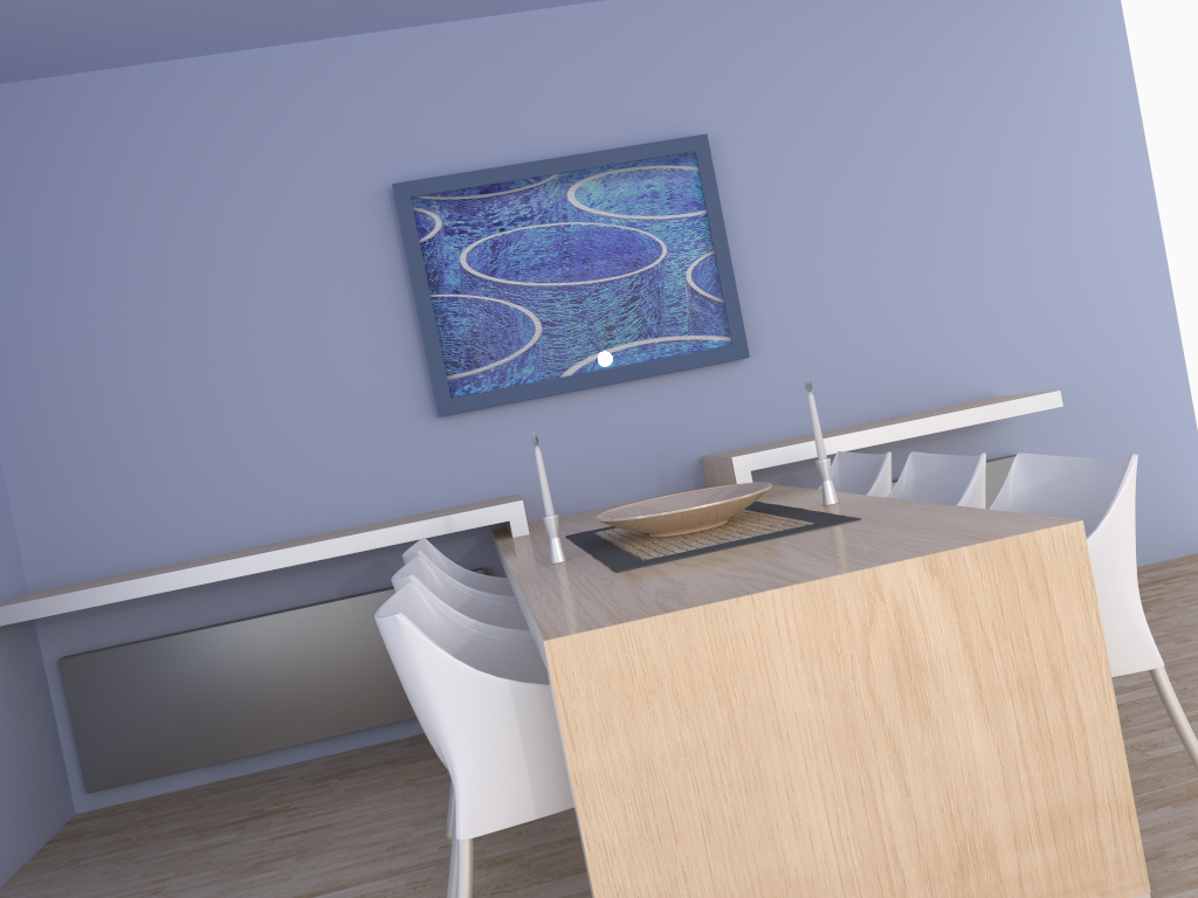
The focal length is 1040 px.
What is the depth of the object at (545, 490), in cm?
272.6
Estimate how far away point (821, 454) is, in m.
2.808
